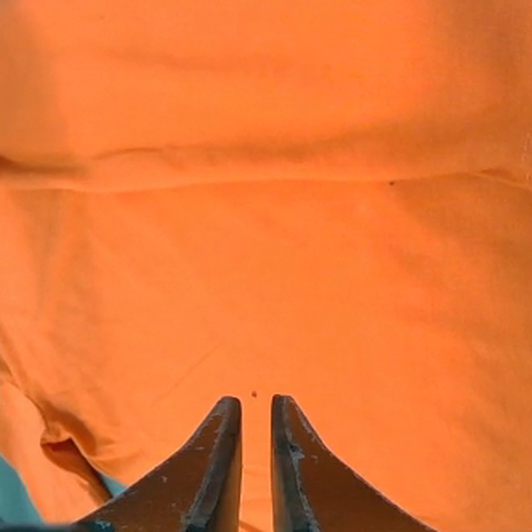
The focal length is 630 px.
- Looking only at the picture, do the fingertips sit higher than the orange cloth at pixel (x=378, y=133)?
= no
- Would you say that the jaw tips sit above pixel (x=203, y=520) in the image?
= yes
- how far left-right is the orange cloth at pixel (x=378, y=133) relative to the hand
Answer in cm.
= right by 4.0
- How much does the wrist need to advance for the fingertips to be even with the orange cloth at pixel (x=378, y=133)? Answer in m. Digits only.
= 0.100
